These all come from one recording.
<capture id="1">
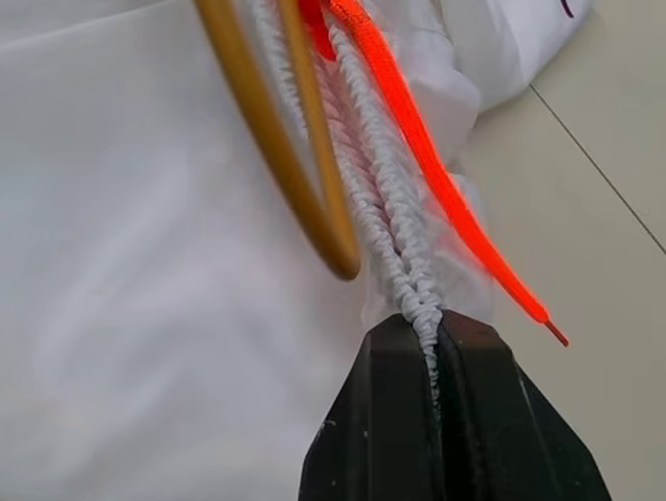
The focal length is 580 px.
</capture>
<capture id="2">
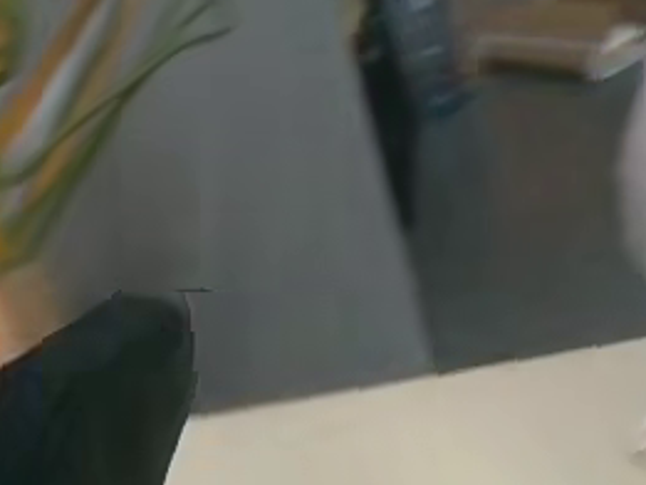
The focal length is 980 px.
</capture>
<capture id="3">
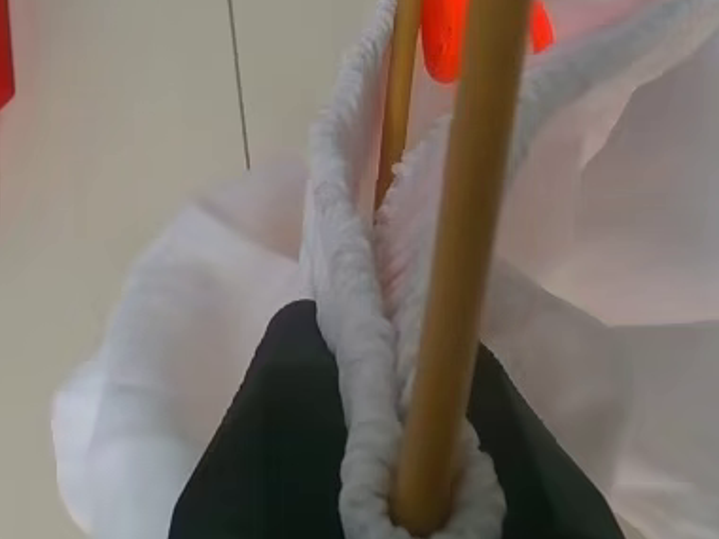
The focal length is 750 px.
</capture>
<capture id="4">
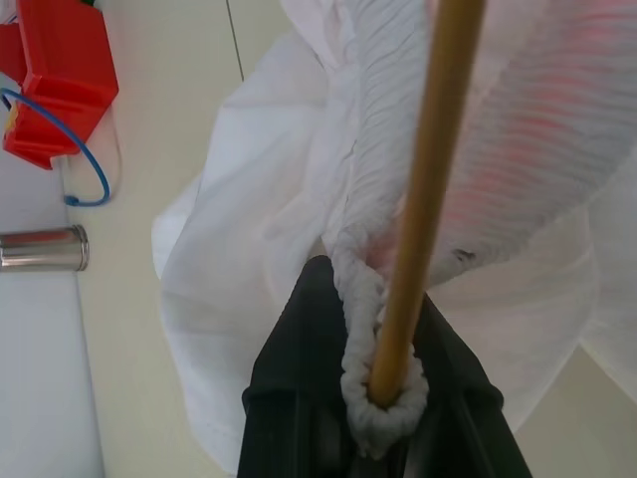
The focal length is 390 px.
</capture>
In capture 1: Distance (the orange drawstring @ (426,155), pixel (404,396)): 5.9 cm
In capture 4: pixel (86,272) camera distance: 51.2 cm
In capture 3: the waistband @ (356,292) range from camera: 6.8 cm
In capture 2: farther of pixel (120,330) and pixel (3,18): pixel (3,18)
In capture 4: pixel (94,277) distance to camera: 49.4 cm
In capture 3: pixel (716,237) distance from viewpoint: 19.4 cm
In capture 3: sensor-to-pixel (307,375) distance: 6.5 cm
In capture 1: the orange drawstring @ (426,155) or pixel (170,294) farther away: pixel (170,294)
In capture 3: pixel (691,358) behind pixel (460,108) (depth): 13.8 cm
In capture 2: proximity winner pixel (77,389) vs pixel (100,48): pixel (77,389)
